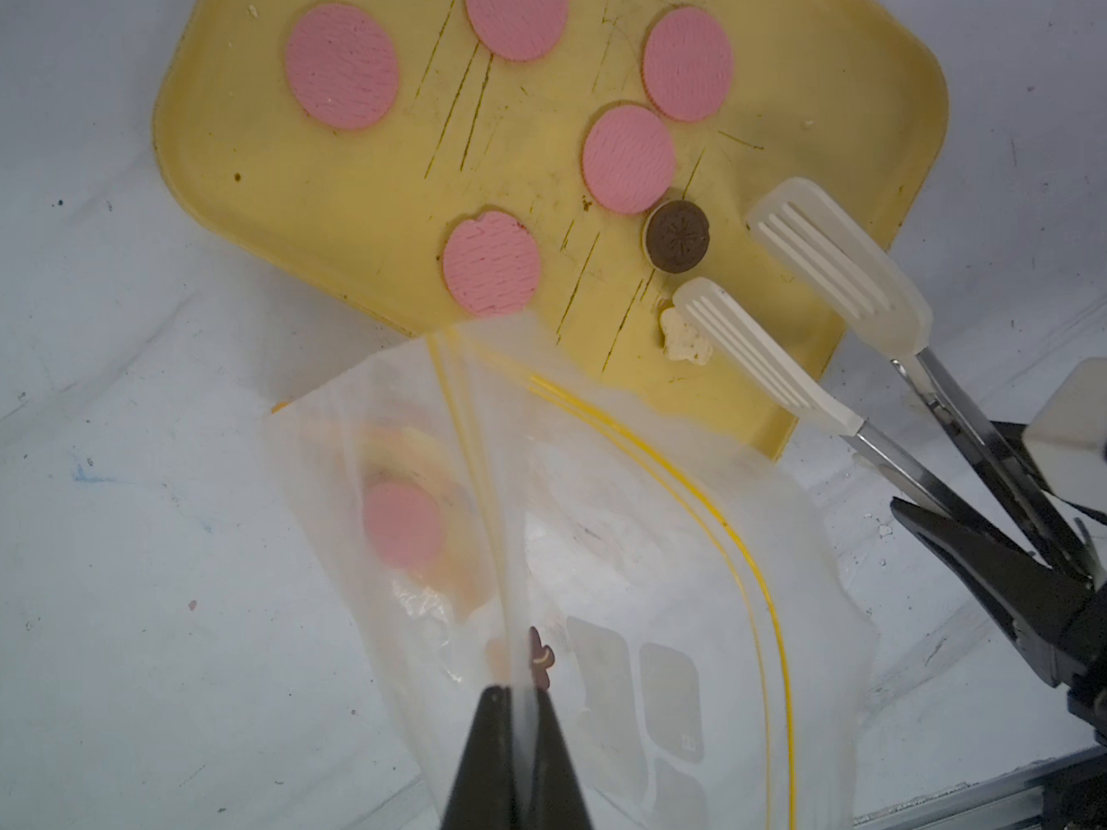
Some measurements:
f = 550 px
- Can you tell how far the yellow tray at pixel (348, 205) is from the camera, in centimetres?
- 22.6 cm
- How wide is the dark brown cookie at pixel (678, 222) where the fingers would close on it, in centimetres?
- 3.1 cm
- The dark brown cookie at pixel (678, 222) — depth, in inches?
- 9.9 in
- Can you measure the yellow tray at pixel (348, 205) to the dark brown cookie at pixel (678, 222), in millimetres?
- 145 mm
